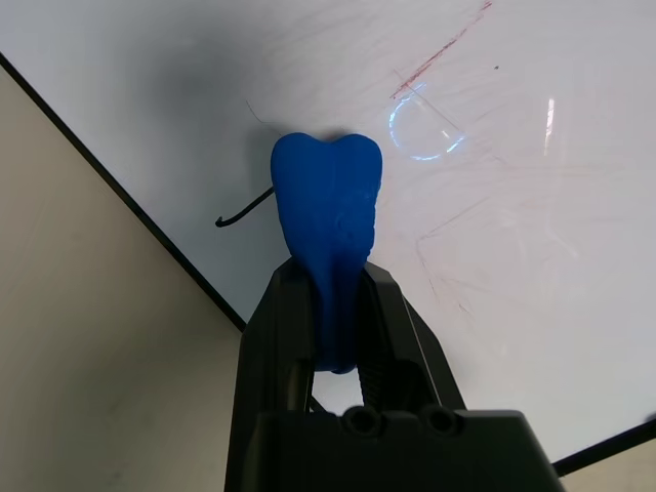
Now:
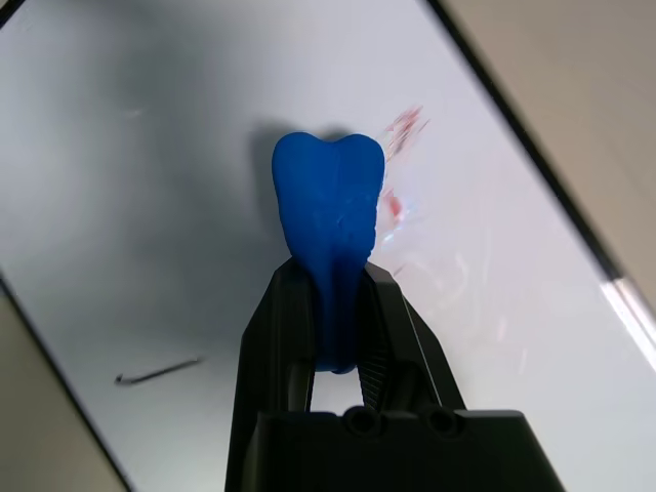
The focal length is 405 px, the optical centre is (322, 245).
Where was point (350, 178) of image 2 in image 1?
moved
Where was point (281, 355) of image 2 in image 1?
on the gripper
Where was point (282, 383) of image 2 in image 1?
on the gripper
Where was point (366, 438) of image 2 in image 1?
on the gripper
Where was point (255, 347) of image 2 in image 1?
on the gripper
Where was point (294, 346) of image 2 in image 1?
on the gripper
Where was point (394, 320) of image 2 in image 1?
on the gripper
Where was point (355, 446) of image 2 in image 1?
on the gripper
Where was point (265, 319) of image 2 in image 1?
on the gripper
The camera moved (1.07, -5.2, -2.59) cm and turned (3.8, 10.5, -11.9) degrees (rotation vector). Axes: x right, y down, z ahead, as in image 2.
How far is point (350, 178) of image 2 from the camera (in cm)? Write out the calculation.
Same point in image 1: it moved, so can't triangulate
Depth ~ 11.8 cm
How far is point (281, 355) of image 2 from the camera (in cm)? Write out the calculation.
Same point in image 1: it moves with the camera, so can't triangulate
Depth ~ 8.0 cm
